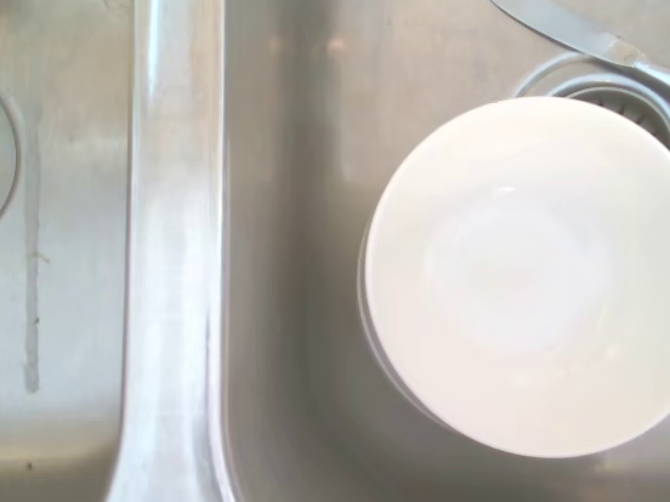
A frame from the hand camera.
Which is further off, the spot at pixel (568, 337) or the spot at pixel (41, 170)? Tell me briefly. The spot at pixel (41, 170) is the farther one.
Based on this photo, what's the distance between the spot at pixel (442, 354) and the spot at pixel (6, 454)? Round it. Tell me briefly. Roughly 0.26m.
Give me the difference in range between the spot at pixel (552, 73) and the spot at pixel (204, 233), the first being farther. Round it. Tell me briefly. 0.19m.
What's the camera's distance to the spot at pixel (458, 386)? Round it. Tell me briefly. 0.31m.
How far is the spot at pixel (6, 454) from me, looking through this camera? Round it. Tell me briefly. I'd estimate 0.42m.
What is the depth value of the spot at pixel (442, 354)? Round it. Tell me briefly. Looks like 0.31m.
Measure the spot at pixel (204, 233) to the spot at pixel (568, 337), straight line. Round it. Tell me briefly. About 0.17m.
